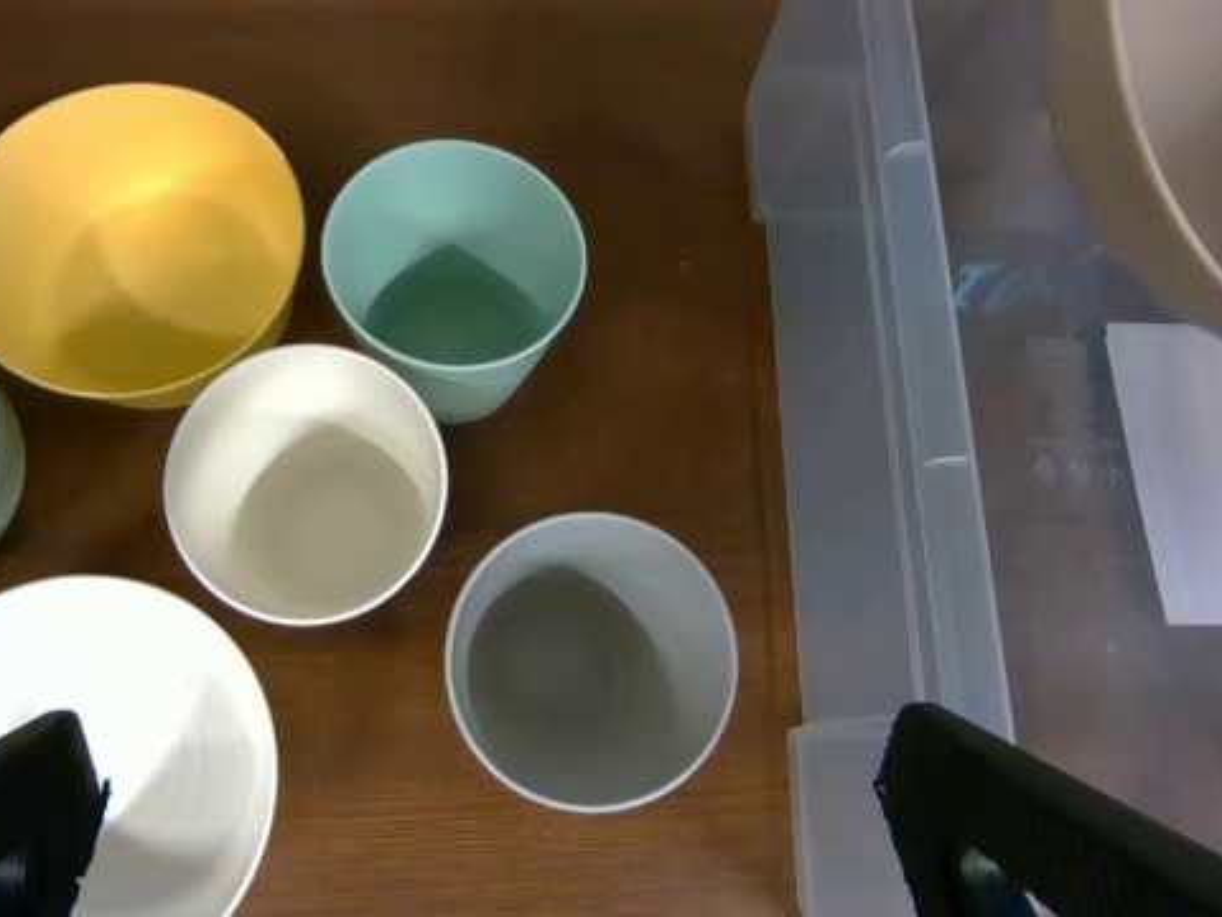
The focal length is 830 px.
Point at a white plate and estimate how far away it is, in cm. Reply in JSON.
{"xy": [154, 668], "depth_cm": 27.8}
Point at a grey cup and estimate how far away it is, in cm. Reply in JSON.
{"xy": [591, 661], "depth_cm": 29.3}
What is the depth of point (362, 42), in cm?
36.4
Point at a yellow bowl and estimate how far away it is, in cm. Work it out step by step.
Location: (128, 243)
Endpoints: (92, 398), (155, 86)
Apparent size = √((155 - 92)² + (398 - 86)²) = 318 px
Physical size ≈ 11.5 cm
Depth = focal length × physical size / apparent size = 830 × 11.5 / 318 = 30.0 cm
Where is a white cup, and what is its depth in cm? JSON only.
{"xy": [306, 485], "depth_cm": 30.3}
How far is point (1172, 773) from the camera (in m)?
0.298
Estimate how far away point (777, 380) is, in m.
0.332
